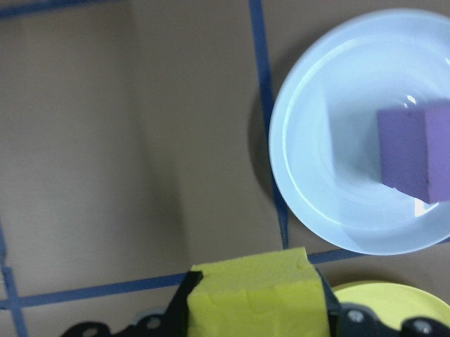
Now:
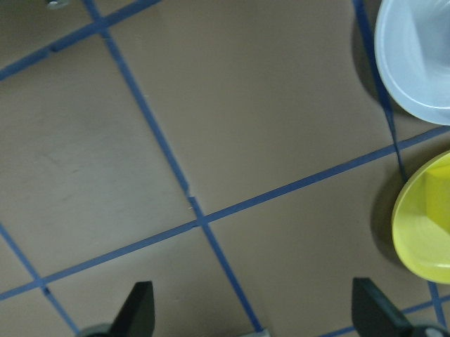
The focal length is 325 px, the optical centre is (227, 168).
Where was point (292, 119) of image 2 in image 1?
[160, 195]
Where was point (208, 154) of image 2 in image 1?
[40, 214]
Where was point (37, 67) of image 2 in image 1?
out of view
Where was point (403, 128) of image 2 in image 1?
[297, 238]
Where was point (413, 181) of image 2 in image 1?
hidden
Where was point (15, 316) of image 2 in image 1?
out of view
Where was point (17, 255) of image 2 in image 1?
out of view
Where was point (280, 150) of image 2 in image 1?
[137, 231]
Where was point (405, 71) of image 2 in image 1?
[308, 169]
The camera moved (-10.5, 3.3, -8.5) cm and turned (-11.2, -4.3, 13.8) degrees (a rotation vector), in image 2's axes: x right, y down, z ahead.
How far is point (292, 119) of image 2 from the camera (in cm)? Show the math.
Same point in image 1: (160, 195)
Lens distortion: small
Without the rotation = (160, 195) rotated by (11.2, 4.3, -13.8) degrees = (186, 144)
Shift in x = 186 − 292 = -106 px
Pixels from centre = 186 − 227 = -41 px
Depth = (focal length × move right − pixels from centre × move ahead) ÷ shift = (325 × (-10.5) − (-41) × (-8.5)) ÷ (-106) = (-3412.5 − 348.5) ÷ (-106) = -3761 ÷ (-106) = 35.5 cm
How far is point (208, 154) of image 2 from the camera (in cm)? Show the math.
Same point in image 1: (40, 214)
Lens distortion: small
Without the rotation = (40, 214) rotated by (11.2, 4.3, -13.8) degrees = (82, 188)
Shift in x = 82 − 208 = -126 px
Pixels from centre = 82 − 227 = -145 px
Depth = (focal length × move right − pixels from centre × move ahead) ÷ shift = (325 × (-10.5) − (-145) × (-8.5)) ÷ (-126) = (-3412.5 − 1232.5) ÷ (-126) = -4645 ÷ (-126) = 36.9 cm
